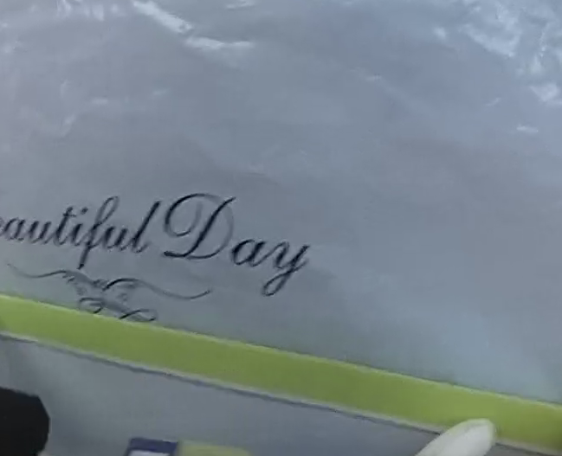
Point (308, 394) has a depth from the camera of 239 millimeters.
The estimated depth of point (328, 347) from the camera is 240 millimeters.
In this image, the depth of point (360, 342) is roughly 236 millimeters.
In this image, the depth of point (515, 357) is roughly 220 millimeters.
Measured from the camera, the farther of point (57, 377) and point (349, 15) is point (57, 377).
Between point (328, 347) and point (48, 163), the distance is 134 millimeters.
